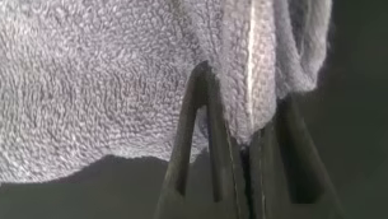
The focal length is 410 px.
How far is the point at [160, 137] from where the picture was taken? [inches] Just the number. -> 6.3
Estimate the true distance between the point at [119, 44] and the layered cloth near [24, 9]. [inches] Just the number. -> 1.4
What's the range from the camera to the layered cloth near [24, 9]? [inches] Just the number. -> 5.9
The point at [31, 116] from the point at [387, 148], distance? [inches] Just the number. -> 5.6
